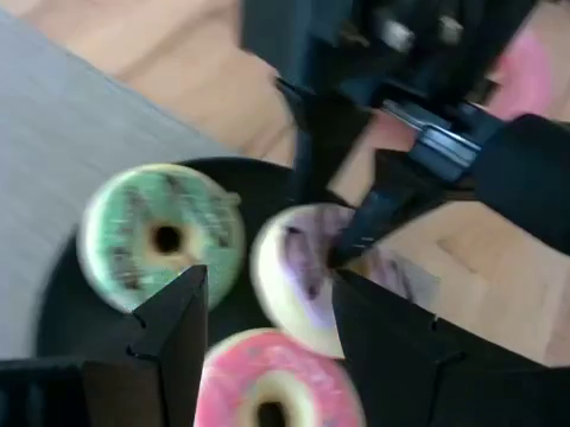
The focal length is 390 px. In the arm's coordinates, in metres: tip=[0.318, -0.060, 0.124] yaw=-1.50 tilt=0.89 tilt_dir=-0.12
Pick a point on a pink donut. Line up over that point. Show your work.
Pink donut: pixel (266, 380)
Where the gripper would land: (226, 341)
Error right in the picture ≈ 0.019 m
Error up in the picture ≈ -0.016 m
Picture right, in the arm's axes = (cos(yaw), sin(yaw)) = (cos(-1.50), sin(-1.50)) = (0.071, -0.997)
Picture up, in the arm's axes = (-sin(yaw), cos(yaw)) = (0.997, 0.071)
Move = error right * picture right + error up * picture up = 0.019 * (0.071, -0.997) + (-0.016) * (0.997, 0.071) = (-0.015, -0.020) m
Goal = tip + move = (0.318, -0.060) + (-0.015, -0.020) = (0.303, -0.080) m
Distance to move = sqrt((-0.015)^2 + (-0.020)^2) = 0.025 m
Lined up before moving (within 0.02 m)? 0.025 >= 0.02, so no
